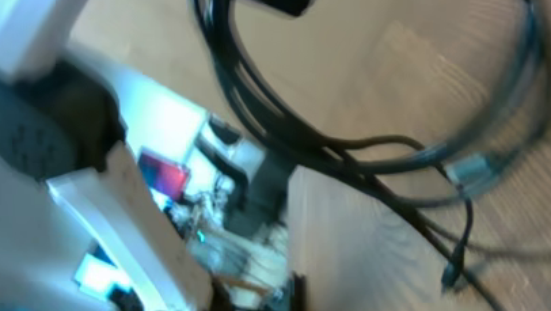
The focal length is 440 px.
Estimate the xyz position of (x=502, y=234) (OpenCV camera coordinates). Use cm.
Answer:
(17.4, 6.0, 32.0)

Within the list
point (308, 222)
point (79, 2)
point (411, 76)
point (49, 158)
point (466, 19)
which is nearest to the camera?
point (79, 2)

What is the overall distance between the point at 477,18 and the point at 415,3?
30.7 centimetres

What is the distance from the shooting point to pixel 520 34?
1.416 feet

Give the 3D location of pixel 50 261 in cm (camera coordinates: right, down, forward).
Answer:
(-183.0, 87.2, 371.2)

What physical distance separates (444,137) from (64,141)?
0.369 m

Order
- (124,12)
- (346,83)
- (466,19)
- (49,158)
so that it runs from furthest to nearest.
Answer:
(346,83) → (124,12) → (466,19) → (49,158)

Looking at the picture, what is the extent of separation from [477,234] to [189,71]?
28.31 inches

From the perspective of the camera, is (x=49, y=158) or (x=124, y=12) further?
(x=124, y=12)

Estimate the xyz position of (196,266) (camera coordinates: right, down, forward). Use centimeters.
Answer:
(-8.2, 11.7, 46.4)

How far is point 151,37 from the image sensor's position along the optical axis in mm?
912

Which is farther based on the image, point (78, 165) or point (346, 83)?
point (346, 83)

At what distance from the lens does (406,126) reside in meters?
0.591

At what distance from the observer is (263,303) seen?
22.17 inches

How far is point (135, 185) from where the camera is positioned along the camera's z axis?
1.340 ft

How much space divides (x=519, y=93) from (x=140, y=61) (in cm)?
75.2

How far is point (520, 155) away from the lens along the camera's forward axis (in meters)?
0.345

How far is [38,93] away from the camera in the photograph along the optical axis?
1.129 feet

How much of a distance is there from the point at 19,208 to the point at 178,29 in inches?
129.97

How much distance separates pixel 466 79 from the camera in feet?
1.617

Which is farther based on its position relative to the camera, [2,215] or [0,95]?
[2,215]

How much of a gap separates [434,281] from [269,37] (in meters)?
0.705

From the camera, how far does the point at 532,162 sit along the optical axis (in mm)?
327
